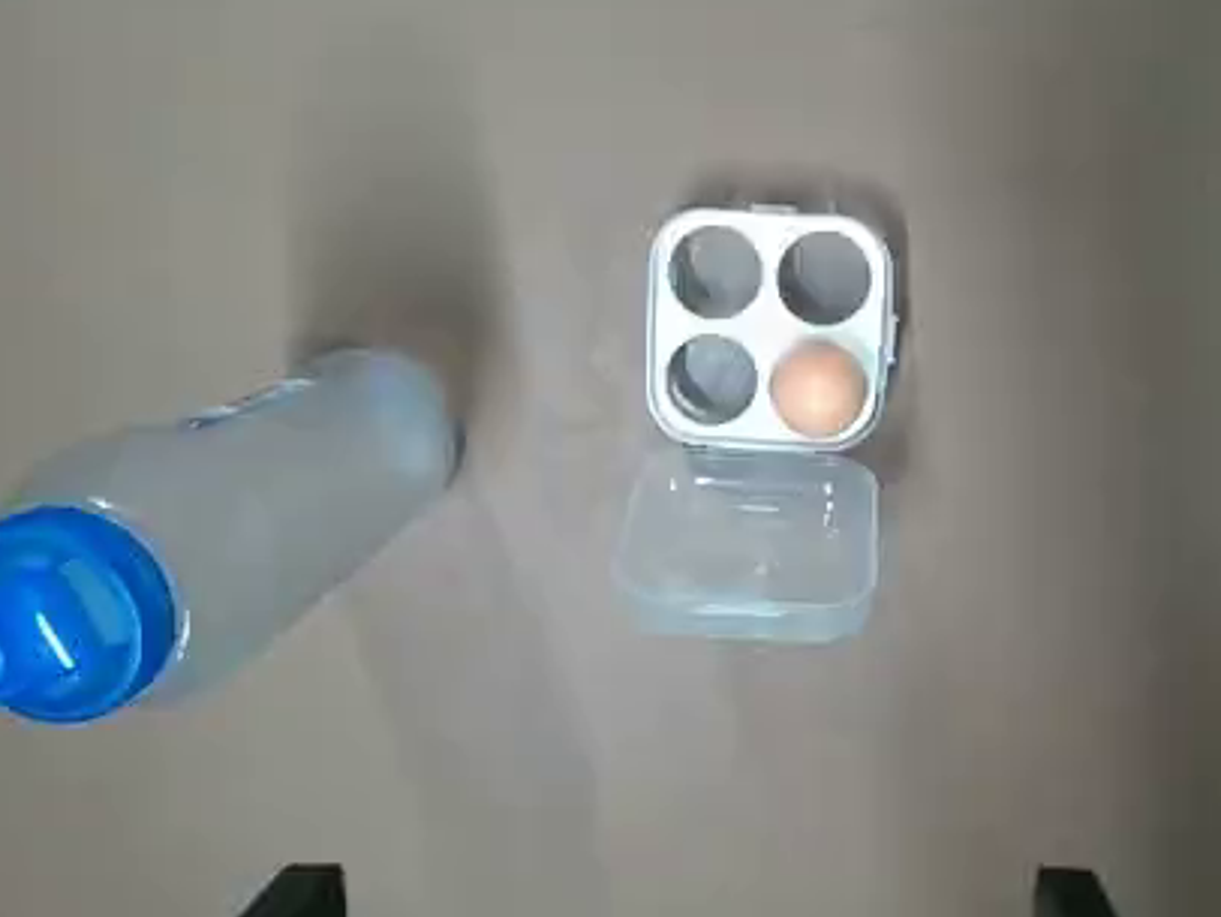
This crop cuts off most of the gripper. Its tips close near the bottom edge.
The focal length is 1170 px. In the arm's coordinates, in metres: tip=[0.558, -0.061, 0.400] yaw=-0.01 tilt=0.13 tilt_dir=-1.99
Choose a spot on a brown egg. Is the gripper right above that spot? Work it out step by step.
Brown egg: pixel (819, 386)
Spot straight below the gripper: (797, 423)
Error right in the picture ~ 0.010 m
Error up in the picture ~ 0.017 m
Picture right, in the arm's axes = (cos(yaw), sin(yaw)) = (cos(-0.01), sin(-0.01)) = (1.000, -0.010)
Picture up, in the arm's axes = (-sin(yaw), cos(yaw)) = (0.010, 1.000)
Move = error right * picture right + error up * picture up = 0.010 * (1.000, -0.010) + 0.017 * (0.010, 1.000) = (0.010, 0.017) m
New position = tip + move = (0.558, -0.061) + (0.010, 0.017) = (0.568, -0.044) m
Distance to move = sqrt(0.010**2 + 0.017**2) = 0.01972 m
Lined up (within 0.02 m)? 0.01972 < 0.02, so yes
